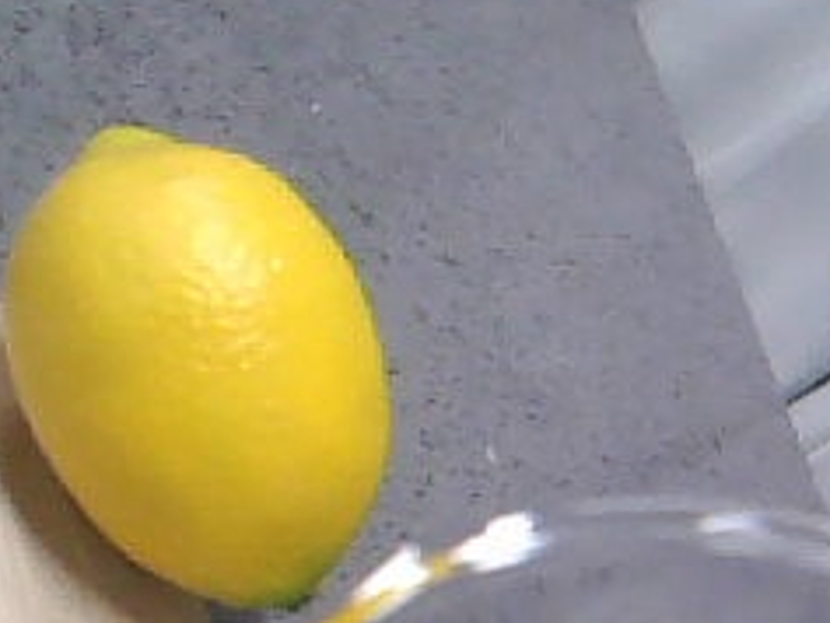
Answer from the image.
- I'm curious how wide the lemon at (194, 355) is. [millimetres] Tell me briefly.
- It's about 76 mm across.
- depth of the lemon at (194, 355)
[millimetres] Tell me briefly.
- Approximately 284 mm.
